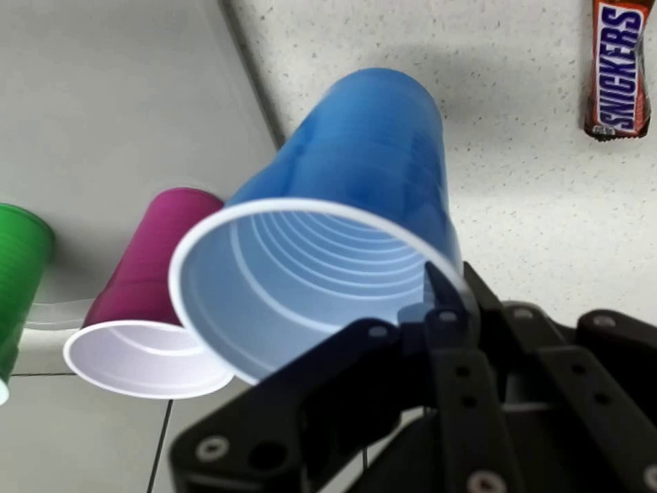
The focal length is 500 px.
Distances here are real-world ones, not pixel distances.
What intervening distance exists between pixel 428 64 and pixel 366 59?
36 mm

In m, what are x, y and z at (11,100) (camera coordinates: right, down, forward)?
(-0.184, -0.085, 0.304)

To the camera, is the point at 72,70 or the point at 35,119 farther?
the point at 35,119

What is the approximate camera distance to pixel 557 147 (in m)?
0.321

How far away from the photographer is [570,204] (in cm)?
36.0

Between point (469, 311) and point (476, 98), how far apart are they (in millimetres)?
204

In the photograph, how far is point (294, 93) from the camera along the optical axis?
0.297 m

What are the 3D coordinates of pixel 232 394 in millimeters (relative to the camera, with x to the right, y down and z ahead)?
(-102, 159, 547)

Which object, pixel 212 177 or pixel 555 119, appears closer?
pixel 555 119

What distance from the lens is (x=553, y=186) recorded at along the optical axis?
0.347 m

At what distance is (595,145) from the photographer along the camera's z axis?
31.9 centimetres

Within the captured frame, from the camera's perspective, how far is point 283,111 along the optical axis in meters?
0.307

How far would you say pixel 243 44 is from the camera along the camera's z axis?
0.904 ft

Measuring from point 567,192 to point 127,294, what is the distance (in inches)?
11.73

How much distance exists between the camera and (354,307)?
8.13 inches

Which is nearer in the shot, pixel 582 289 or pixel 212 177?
pixel 212 177

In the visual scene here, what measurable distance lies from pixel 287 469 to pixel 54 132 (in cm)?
30.7

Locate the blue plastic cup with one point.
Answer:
(357, 150)
